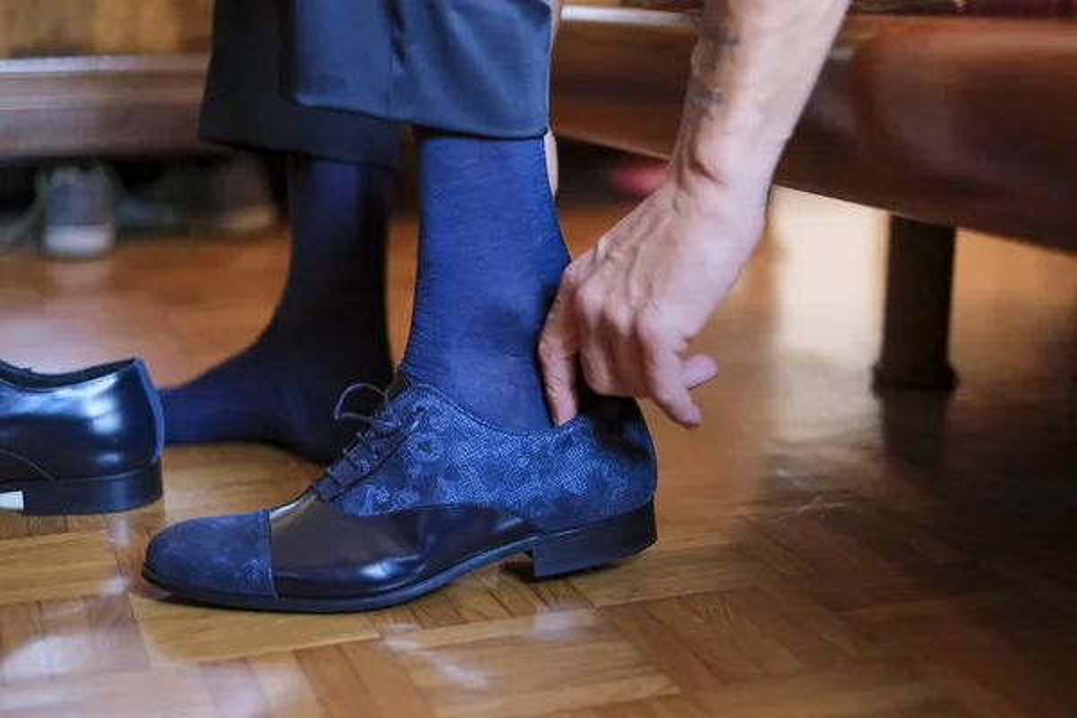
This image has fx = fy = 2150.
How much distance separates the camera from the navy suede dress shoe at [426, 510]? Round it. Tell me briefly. Maybe 1.1 m.
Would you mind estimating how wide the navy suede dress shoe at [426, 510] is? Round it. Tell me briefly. Somewhere near 0.1 m.
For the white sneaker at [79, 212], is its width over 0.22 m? Nope
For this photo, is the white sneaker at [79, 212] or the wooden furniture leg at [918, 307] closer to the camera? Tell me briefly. The wooden furniture leg, by the look of it.
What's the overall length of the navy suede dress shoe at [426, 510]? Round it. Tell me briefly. Roughly 0.3 m.
